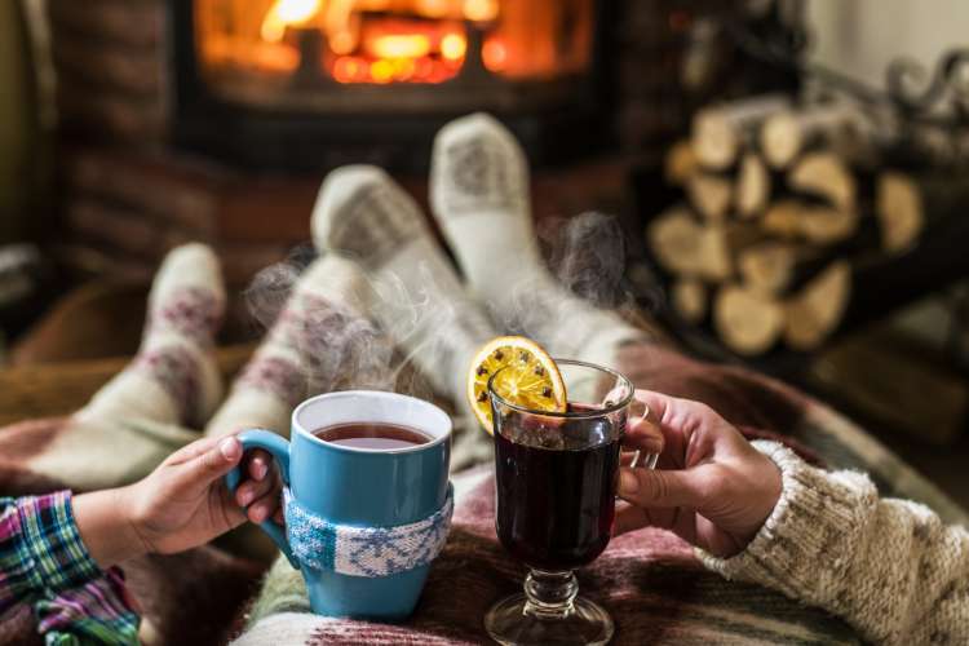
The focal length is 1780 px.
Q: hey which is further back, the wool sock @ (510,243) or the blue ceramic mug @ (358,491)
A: The wool sock
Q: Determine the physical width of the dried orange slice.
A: 5.1 cm
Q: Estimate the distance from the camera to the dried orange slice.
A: 90.4 cm
